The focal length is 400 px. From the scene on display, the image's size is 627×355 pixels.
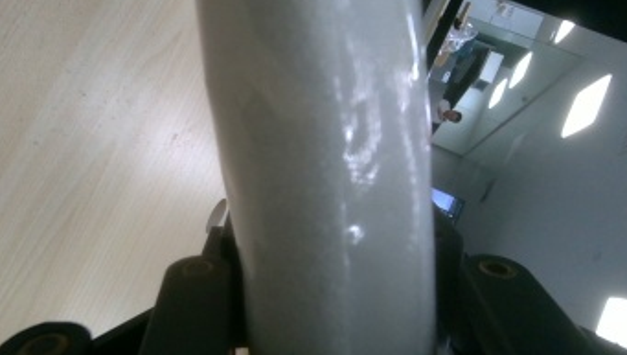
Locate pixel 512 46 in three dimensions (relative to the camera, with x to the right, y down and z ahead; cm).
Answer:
(157.2, -103.9, 328.0)

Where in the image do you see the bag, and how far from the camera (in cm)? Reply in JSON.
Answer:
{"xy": [324, 170], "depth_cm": 6.0}

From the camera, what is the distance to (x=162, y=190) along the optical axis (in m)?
0.345

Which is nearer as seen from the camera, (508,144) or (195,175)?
(195,175)

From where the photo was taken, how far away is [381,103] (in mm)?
62

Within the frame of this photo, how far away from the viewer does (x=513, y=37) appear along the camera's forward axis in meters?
3.267

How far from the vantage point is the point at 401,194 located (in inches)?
2.54

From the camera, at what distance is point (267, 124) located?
6.0cm

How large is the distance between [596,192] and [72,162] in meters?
3.536

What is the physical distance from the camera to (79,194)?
24.2cm

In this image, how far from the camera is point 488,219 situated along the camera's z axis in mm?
3432

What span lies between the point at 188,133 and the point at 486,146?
3.435 metres

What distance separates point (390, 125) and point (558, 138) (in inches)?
148.11

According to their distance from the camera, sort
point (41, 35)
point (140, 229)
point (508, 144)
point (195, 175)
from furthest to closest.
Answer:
point (508, 144)
point (195, 175)
point (140, 229)
point (41, 35)

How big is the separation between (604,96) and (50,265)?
3.817 metres

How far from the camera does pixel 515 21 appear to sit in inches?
127.56

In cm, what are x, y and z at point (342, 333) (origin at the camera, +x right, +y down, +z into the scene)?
(0.5, 2.5, 6.4)

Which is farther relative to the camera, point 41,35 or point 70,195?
point 70,195
